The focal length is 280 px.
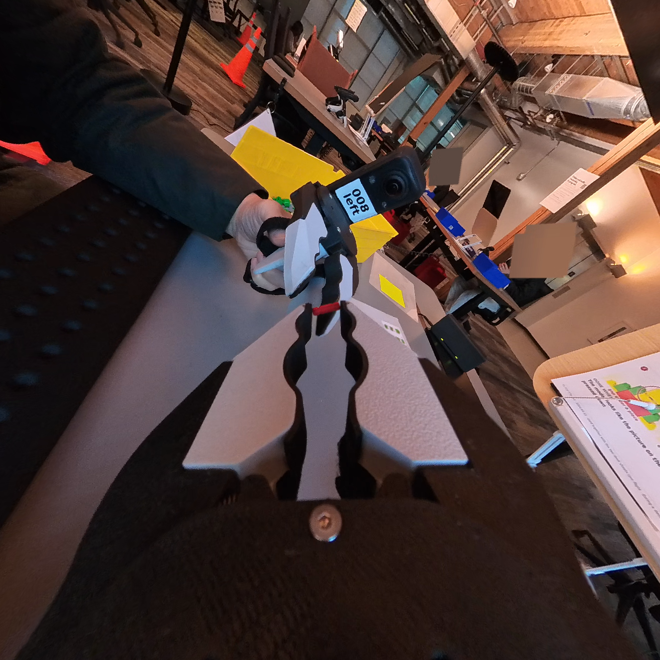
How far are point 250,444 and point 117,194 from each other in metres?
0.331

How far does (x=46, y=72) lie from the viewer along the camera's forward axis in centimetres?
23.2

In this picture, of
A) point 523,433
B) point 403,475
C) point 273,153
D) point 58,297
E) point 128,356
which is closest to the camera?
point 403,475

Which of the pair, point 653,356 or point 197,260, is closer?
point 197,260

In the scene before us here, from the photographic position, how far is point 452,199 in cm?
442.7

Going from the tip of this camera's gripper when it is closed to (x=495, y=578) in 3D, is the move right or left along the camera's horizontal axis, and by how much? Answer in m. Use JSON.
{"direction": "right", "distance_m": 0.028}

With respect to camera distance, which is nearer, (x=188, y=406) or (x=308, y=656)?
(x=308, y=656)

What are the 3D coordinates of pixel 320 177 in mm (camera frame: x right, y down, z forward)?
(-20, -338, 615)

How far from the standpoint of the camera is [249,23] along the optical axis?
16.085 ft

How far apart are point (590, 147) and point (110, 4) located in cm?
686.9

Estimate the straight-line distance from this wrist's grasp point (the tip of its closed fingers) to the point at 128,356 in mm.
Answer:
167

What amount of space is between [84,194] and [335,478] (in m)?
0.349

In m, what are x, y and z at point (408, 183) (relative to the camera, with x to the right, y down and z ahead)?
(0.069, -0.129, 0.243)

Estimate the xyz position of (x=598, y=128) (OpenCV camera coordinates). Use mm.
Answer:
(4645, -3484, 4794)

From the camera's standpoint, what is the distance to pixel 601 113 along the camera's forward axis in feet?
11.221

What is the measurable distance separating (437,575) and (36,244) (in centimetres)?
29.5

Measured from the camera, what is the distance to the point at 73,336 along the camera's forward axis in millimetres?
179

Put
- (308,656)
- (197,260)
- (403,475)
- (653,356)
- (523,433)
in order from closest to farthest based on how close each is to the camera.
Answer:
(308,656)
(403,475)
(197,260)
(653,356)
(523,433)

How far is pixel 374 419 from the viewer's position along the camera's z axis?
7.4cm

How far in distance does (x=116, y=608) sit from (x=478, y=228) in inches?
115.46

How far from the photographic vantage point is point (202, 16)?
15.995 ft

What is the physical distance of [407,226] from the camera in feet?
12.855

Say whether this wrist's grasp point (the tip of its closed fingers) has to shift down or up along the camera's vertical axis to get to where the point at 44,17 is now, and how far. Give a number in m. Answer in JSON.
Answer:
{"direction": "up", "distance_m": 0.233}

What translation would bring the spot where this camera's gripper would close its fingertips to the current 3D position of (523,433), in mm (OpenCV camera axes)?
(1886, 1018, 2541)

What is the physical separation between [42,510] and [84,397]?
0.059 metres

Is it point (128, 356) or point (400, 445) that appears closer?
point (400, 445)

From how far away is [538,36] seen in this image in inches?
168.94
